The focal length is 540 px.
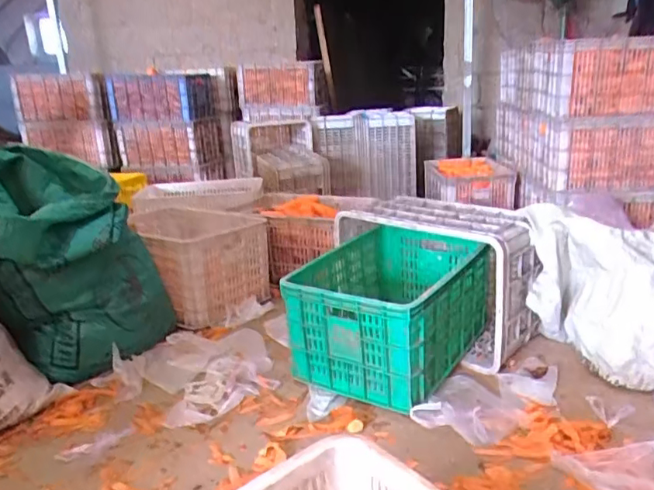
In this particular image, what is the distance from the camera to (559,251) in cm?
132.6

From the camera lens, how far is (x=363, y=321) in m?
1.156

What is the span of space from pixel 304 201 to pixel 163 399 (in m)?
1.043

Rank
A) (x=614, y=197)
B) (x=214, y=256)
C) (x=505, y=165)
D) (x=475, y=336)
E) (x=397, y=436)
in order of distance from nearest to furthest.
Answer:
(x=397, y=436), (x=475, y=336), (x=214, y=256), (x=614, y=197), (x=505, y=165)

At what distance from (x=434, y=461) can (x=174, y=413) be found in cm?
57.3

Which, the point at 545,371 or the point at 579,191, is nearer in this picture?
the point at 545,371

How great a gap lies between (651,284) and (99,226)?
1.253 m

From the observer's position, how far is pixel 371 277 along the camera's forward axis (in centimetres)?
162.4

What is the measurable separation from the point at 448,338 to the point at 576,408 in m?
0.310

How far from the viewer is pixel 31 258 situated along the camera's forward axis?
116.7cm

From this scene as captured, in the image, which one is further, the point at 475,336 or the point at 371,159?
the point at 371,159

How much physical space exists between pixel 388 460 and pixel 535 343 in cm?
93.8

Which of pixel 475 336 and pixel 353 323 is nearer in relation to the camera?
pixel 353 323

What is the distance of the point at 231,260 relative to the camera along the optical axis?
1.731m

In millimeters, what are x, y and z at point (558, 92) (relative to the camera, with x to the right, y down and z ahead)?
(833, -549, 1907)

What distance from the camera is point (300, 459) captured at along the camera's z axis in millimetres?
637

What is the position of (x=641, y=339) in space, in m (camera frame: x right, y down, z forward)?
(0.688, 0.208, 1.149)

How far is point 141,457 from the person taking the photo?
108.3cm

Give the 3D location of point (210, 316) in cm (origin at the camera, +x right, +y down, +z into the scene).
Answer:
(-35.0, 21.7, 166.4)

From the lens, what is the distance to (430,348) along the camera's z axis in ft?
3.932

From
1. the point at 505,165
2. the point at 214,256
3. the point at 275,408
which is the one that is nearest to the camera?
the point at 275,408

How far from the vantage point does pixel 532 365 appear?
130.2 cm

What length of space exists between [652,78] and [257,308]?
153.5cm
